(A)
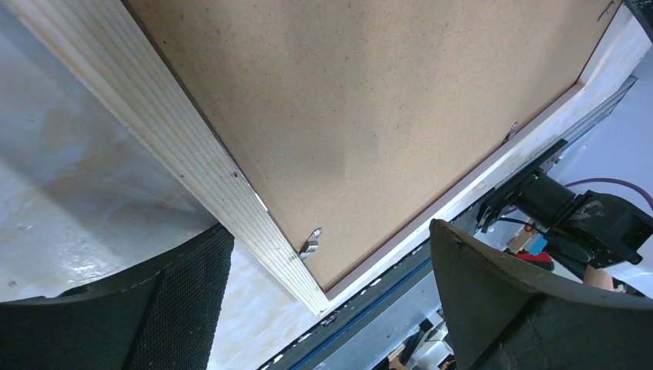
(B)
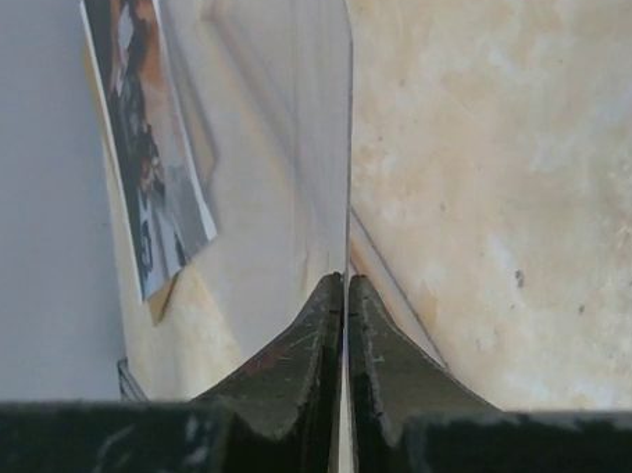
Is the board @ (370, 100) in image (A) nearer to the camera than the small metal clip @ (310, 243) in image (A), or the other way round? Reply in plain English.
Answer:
The closer one is the board.
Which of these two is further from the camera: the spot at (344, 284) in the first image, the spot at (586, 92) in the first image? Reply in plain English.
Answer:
The spot at (586, 92) in the first image.
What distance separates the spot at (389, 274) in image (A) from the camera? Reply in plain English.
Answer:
The spot at (389, 274) in image (A) sits about 37 centimetres away.
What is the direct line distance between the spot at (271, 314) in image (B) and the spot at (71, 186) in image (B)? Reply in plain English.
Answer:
They're about 57 centimetres apart.
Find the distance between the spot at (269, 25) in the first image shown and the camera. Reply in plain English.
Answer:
About 10 centimetres.
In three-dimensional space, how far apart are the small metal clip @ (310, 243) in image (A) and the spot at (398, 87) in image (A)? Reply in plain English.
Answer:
Straight line: 10 centimetres.
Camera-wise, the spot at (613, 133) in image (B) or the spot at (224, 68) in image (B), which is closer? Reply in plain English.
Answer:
Going with the spot at (613, 133) in image (B).
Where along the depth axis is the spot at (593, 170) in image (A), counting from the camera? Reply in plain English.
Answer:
The spot at (593, 170) in image (A) sits about 71 centimetres away.
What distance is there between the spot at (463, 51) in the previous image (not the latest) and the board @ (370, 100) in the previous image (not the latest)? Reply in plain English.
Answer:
I get 6 centimetres.
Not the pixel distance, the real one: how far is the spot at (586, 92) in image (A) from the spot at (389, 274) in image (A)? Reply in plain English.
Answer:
They're about 34 centimetres apart.
